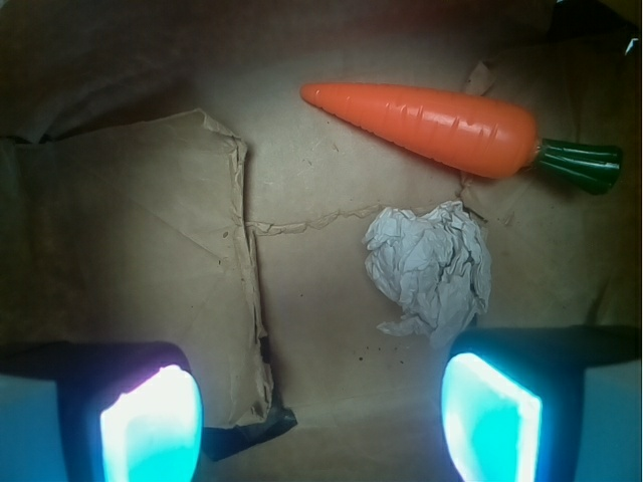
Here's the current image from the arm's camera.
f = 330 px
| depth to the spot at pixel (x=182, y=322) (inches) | 6.9 |
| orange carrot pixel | (x=427, y=126) |
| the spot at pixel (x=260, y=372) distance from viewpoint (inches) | 6.7 |
